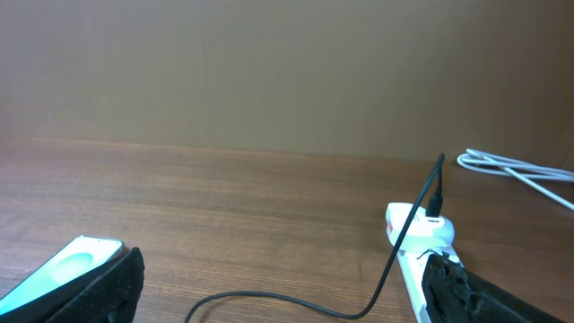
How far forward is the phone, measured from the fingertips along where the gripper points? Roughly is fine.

approximately 19 centimeters

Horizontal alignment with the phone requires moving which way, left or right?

left

